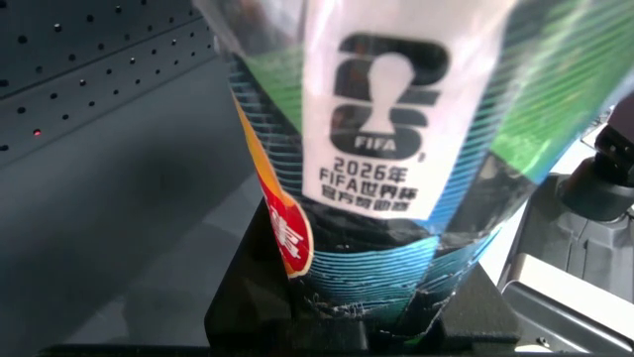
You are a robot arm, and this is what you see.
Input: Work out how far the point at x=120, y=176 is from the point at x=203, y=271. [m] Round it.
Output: Roughly 0.11 m
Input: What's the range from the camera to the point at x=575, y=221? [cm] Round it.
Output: Roughly 46 cm
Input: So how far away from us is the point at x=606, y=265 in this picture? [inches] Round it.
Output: Roughly 17 in
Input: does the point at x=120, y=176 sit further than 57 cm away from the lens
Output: No
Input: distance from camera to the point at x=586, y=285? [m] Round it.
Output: Roughly 0.40 m
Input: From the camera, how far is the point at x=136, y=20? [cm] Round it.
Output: Roughly 28 cm
